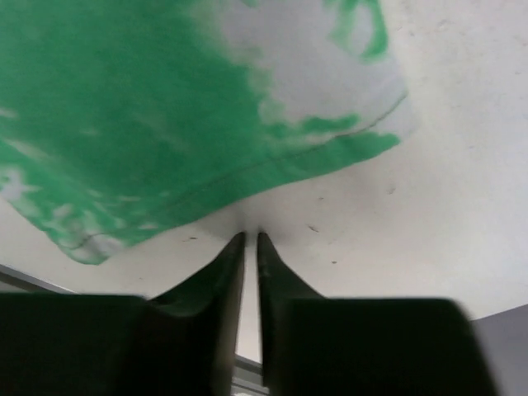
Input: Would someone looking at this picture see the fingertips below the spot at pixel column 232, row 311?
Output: No.
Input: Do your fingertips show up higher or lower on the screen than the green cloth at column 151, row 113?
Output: The fingertips are lower in the shot.
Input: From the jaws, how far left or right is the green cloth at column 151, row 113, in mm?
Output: 29 millimeters left, approximately.
